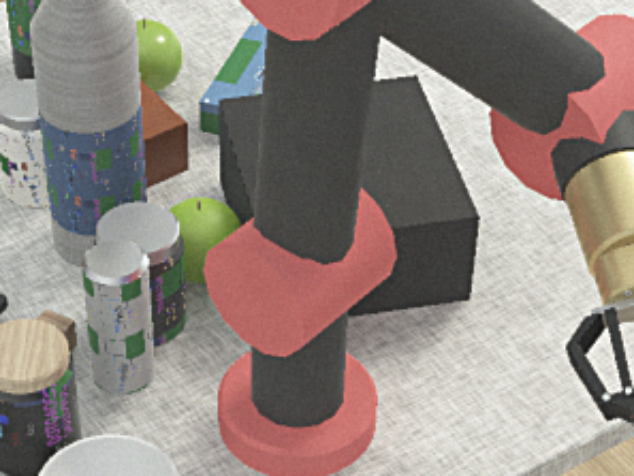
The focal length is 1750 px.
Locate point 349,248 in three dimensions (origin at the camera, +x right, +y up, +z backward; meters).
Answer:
(0.023, -0.008, -1.283)

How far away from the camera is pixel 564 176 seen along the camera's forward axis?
124.5 centimetres

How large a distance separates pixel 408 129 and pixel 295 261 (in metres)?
0.35

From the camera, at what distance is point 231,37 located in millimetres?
1841

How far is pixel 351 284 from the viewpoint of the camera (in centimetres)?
129.0

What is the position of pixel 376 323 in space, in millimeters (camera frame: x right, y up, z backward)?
(52, -74, -1525)

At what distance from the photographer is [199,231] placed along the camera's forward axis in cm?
151.1

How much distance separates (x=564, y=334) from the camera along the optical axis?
4.987 ft

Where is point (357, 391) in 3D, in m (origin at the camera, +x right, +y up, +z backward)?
(0.033, -0.125, -1.415)

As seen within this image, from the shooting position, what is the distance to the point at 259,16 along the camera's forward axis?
111.5 cm

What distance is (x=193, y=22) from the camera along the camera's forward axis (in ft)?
6.10

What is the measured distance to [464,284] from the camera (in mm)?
1534

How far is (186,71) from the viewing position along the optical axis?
179.5cm
